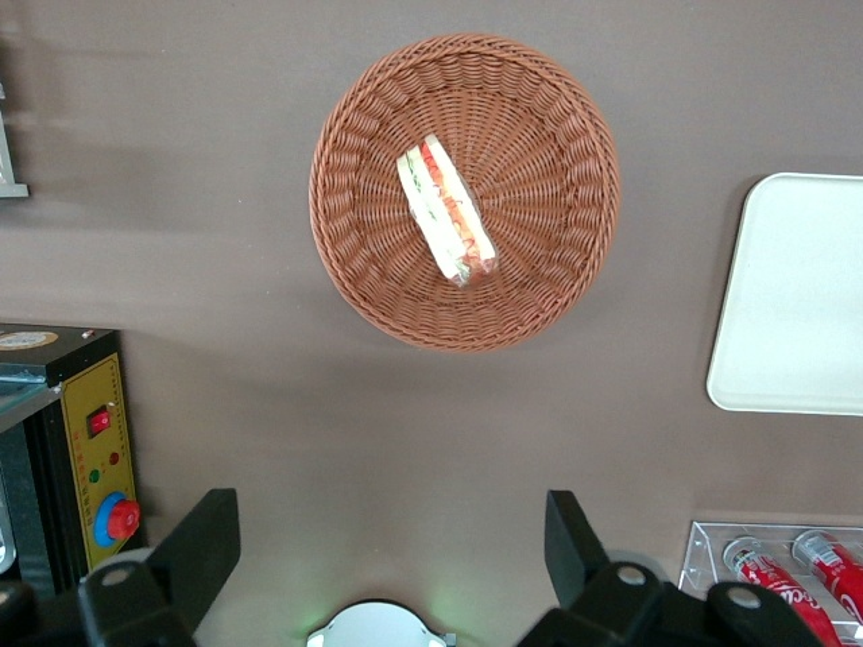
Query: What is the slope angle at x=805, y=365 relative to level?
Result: 0 deg.
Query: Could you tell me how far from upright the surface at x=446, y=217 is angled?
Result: 49 deg.
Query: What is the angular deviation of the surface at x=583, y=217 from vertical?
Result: 32 deg.
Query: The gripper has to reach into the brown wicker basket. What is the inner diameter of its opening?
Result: 273 millimetres.
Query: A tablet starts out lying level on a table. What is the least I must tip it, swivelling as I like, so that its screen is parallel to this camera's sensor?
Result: 16 deg.
